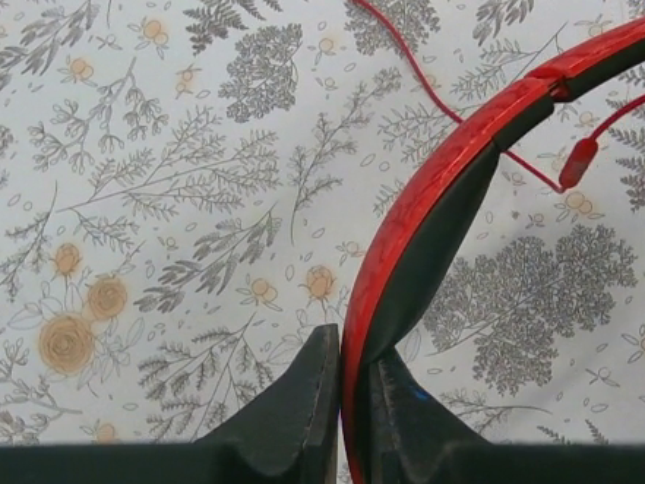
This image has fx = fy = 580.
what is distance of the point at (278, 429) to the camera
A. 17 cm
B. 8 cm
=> B
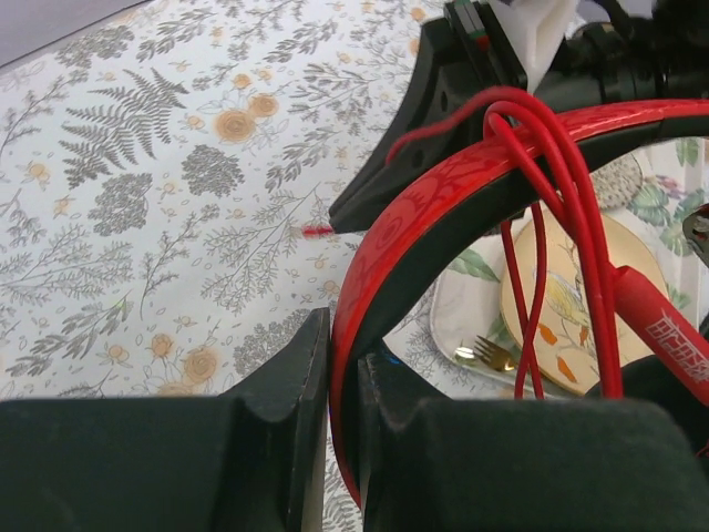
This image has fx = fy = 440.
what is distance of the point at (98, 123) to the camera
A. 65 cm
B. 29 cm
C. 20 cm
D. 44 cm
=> D
